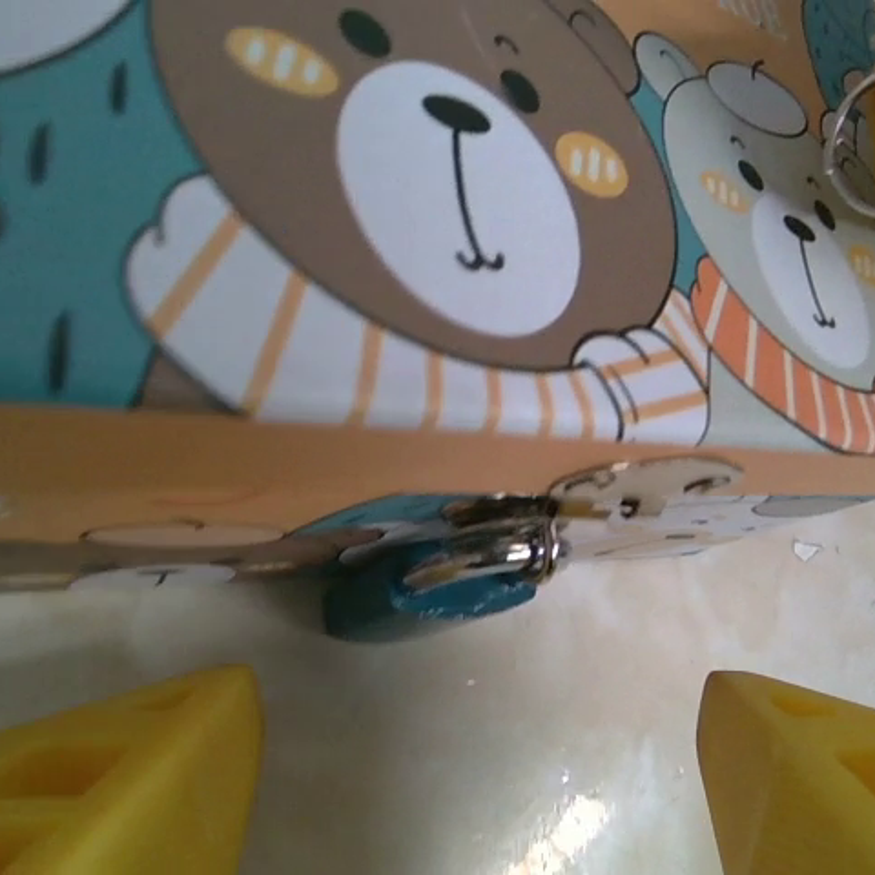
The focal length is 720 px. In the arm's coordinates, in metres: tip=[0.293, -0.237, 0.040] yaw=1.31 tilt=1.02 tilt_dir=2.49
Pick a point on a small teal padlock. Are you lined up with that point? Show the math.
Small teal padlock: at (400, 595)
Going straight down, the gripper lands at: (392, 719)
Gap right in the picture ≈ -0.012 m
Gap up in the picture ≈ 0.013 m
Picture right, in the arm's axes = (cos(yaw), sin(yaw)) = (cos(1.31), sin(1.31)) = (0.258, 0.966)
Picture up, in the arm's axes = (-sin(yaw), cos(yaw)) = (-0.966, 0.258)
Move = gap right × picture right + gap up × picture up = -0.012 × (0.258, 0.966) + 0.013 × (-0.966, 0.258) = (-0.016, -0.008) m
Goal = tip + move = (0.293, -0.237) + (-0.016, -0.008) = (0.277, -0.245) m
Length of the move = √((-0.016)² + (-0.008)²) = 0.018 m
Lined up (within 0.02 m)? 0.018 < 0.02, so yes
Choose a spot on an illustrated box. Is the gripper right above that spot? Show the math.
Illustrated box: at (452, 203)
Going straight down, the gripper lands at: (392, 719)
Gap right in the picture ≈ -0.032 m, ignoring height (the point only appears right of the landing spot because of the viewpoint)
Gap up in the picture ≈ 0.032 m
Picture right, in the arm's axes = (cos(yaw), sin(yaw)) = (cos(1.31), sin(1.31)) = (0.258, 0.966)
Picture up, in the arm's axes = (-sin(yaw), cos(yaw)) = (-0.966, 0.258)
Move = gap right × picture right + gap up × picture up = -0.032 × (0.258, 0.966) + 0.032 × (-0.966, 0.258) = (-0.039, -0.023) m
Goal = tip + move = (0.293, -0.237) + (-0.039, -0.023) = (0.254, -0.260) m
Length of the move = √((-0.039)² + (-0.023)²) = 0.045 m
Lined up (within 0.02 m)? 0.045 ≥ 0.02, so no
